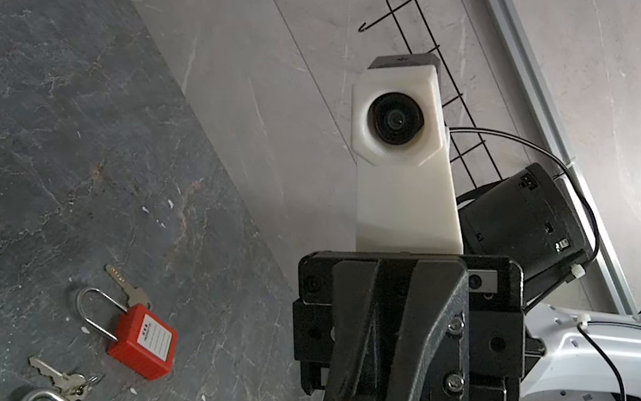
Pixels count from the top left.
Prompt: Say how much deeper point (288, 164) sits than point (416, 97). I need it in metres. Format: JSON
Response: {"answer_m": 0.563}

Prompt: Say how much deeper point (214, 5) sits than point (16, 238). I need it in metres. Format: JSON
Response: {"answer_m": 0.382}

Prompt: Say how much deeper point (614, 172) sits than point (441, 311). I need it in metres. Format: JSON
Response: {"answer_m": 0.486}

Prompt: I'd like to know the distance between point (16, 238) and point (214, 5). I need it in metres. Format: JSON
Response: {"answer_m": 0.493}

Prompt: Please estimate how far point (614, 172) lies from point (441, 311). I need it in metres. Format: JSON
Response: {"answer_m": 0.653}

